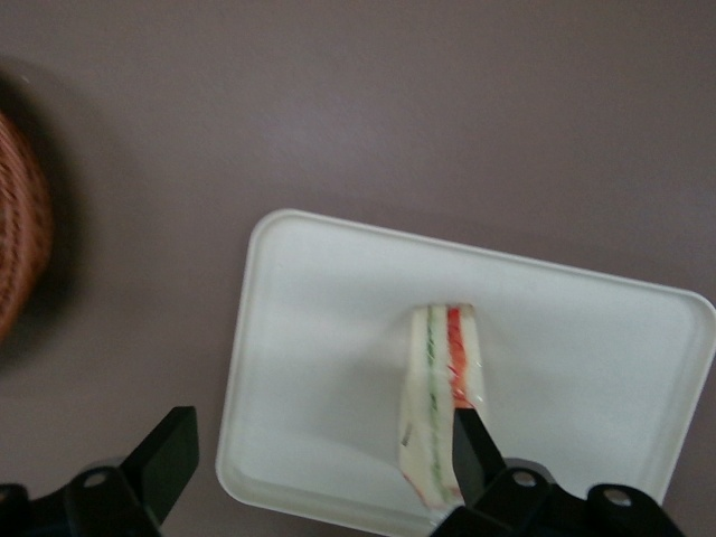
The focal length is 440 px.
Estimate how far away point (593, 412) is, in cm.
35.8
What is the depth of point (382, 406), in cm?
37.3
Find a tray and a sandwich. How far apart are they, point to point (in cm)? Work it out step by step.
Tray: at (324, 323), depth ≈ 36.6 cm
Sandwich: at (437, 392), depth ≈ 31.3 cm
Offset in the image plane ≈ 9.6 cm
Depth offset = 36.6 − 31.3 = 5.3 cm
Straight-line distance = √(offset in the image plane² + depth offset²) = √(9.6² + 5.3²) = 11.0 cm
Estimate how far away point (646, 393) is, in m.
0.352
